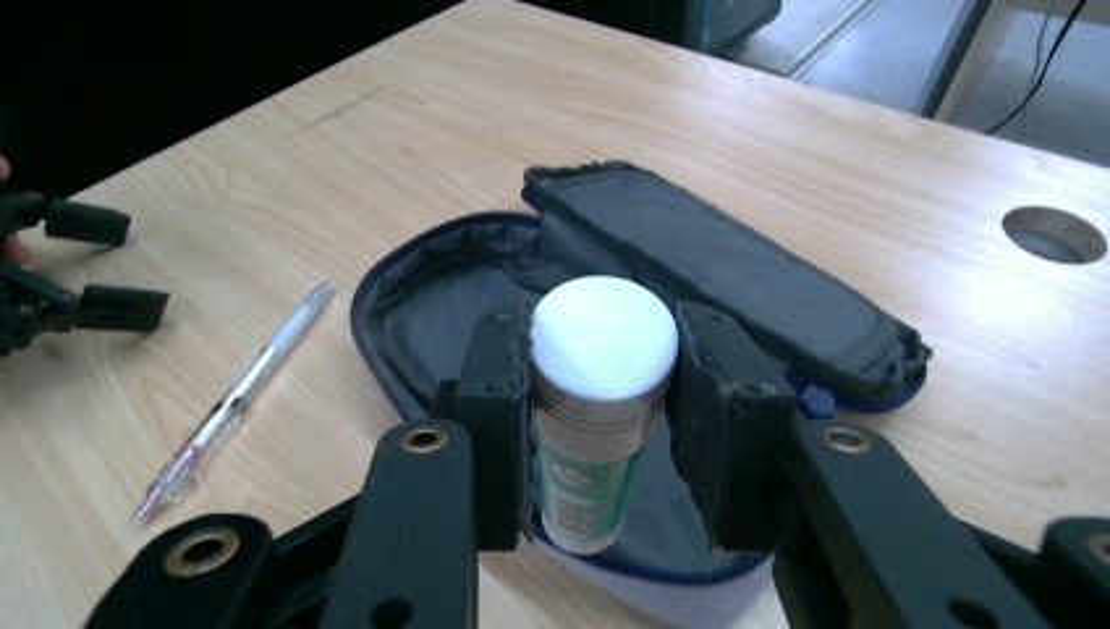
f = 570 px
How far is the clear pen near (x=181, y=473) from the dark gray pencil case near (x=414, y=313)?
12.7 cm
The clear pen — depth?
25.5 cm
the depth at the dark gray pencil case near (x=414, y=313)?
29.1 cm
